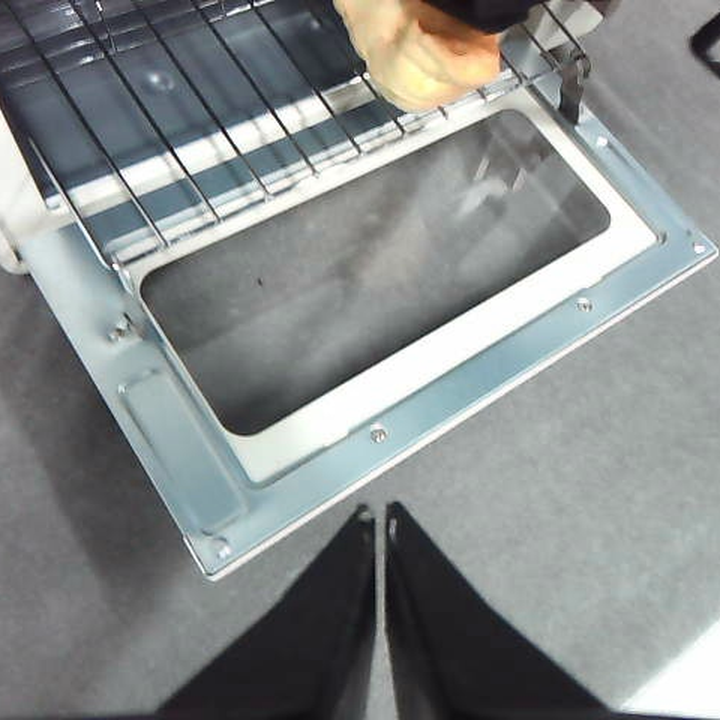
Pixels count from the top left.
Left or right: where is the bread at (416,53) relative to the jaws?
Right.
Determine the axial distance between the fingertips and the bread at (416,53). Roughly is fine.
Roughly 8 in.
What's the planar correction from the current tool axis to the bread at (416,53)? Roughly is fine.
Right 1 in and up 4 in.
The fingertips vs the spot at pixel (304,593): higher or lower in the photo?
Higher.
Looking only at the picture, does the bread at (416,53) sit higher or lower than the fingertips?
Higher.
